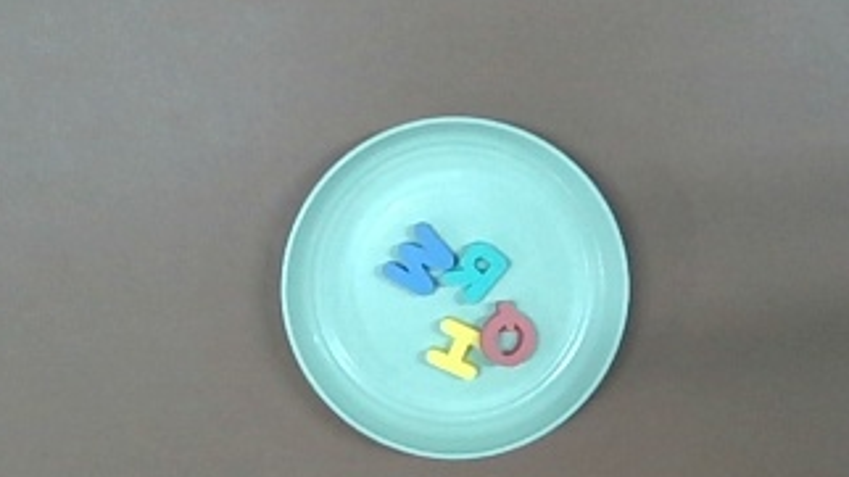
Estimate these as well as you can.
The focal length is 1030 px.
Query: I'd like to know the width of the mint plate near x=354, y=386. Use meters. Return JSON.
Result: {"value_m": 0.20}
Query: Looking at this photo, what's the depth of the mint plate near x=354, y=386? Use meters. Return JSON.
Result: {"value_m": 0.61}
